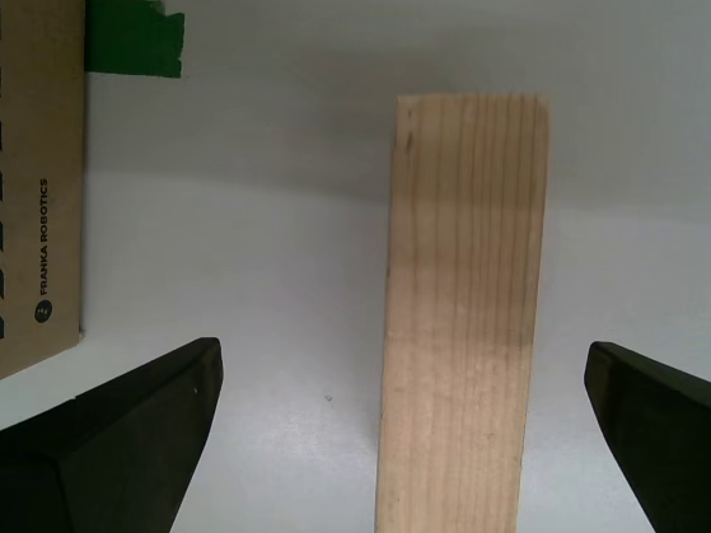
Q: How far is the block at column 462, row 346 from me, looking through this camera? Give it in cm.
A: approx. 11.2 cm
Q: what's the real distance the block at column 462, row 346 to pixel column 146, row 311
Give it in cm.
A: approx. 15.3 cm
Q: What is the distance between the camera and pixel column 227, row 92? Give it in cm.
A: approx. 19.9 cm
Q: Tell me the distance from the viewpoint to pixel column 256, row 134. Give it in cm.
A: approx. 20.1 cm
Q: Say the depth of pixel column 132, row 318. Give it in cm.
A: approx. 21.7 cm
